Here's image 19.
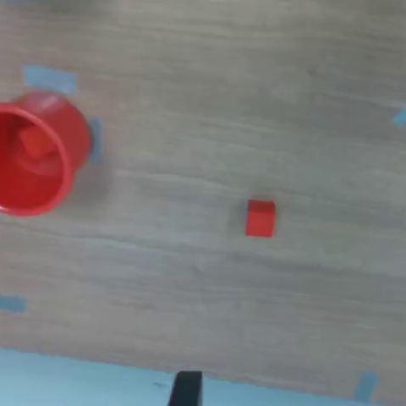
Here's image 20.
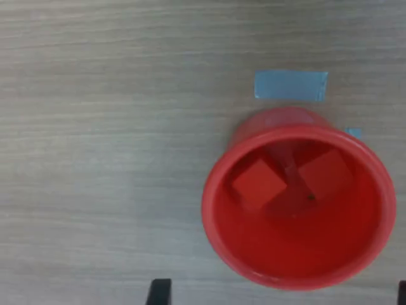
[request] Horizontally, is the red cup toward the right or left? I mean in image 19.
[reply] Left.
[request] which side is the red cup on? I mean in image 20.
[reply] Right.
